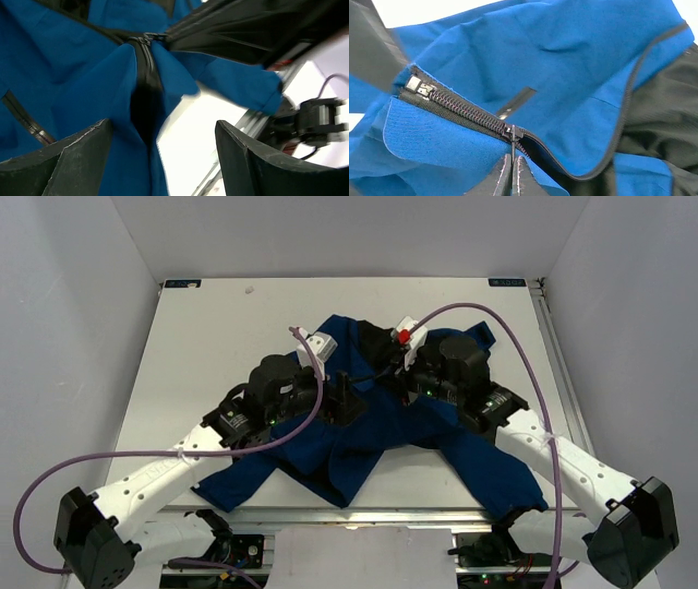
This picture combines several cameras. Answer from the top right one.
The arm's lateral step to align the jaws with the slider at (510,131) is 0.2cm left.
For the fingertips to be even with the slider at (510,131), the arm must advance 1.4cm.
